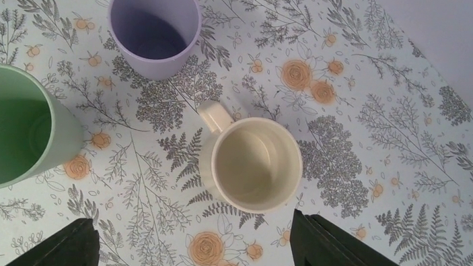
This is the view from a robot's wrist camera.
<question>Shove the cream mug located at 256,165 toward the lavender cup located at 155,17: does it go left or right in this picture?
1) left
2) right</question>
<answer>1</answer>
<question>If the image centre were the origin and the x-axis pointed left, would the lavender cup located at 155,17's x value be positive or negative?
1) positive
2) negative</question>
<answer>1</answer>
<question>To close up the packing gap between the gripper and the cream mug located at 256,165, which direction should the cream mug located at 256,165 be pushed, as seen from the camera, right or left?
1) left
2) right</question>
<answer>1</answer>
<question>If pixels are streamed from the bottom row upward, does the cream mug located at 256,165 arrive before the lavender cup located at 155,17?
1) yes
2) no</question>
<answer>1</answer>
